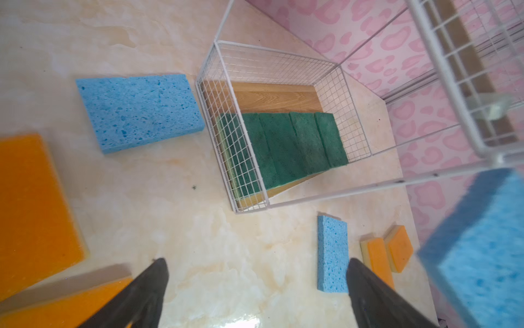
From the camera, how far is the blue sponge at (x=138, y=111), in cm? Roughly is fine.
22
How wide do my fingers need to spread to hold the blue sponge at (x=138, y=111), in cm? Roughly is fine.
8
